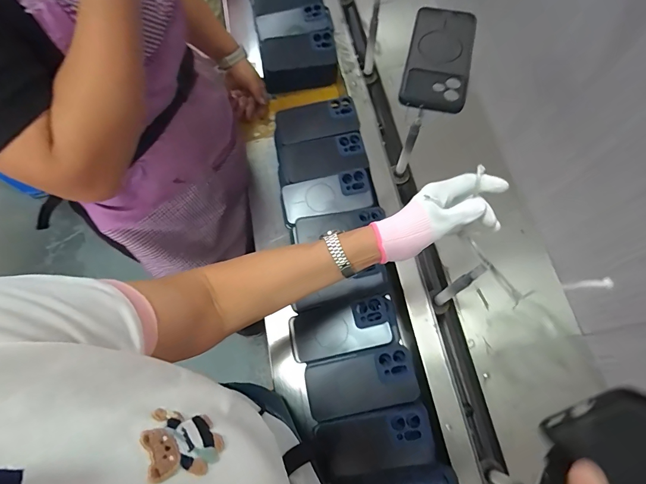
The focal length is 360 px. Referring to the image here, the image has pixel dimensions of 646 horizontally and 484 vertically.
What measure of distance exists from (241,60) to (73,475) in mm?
837

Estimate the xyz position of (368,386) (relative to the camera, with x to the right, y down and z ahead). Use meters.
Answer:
(0.067, 0.212, 0.529)

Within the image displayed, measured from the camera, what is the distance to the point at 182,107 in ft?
1.822

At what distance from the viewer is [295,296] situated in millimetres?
412

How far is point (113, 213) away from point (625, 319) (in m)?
0.776

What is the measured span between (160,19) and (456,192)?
41.9 centimetres

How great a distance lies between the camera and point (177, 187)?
0.604 meters

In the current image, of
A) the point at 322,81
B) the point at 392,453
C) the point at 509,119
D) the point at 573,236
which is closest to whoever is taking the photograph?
the point at 392,453

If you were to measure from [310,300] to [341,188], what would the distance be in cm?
21.4

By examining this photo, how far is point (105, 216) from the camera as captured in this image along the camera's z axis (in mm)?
571

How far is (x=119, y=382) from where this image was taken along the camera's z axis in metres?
0.218

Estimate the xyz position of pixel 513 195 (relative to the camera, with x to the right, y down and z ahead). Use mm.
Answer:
(353, -87, 672)

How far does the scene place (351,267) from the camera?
16.20 inches

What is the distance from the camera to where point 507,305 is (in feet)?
2.118

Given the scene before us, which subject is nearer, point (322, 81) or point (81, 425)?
point (81, 425)

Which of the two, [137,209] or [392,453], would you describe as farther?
[137,209]

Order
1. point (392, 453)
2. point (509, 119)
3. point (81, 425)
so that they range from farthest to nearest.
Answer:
point (509, 119) → point (392, 453) → point (81, 425)

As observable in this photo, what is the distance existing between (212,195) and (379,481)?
51.7 cm

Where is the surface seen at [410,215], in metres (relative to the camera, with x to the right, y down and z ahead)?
(0.097, -0.029, 0.400)

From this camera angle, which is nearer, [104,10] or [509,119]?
[104,10]

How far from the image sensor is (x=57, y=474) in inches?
6.48

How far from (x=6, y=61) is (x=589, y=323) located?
2.647ft

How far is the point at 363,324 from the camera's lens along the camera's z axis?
1.861 feet
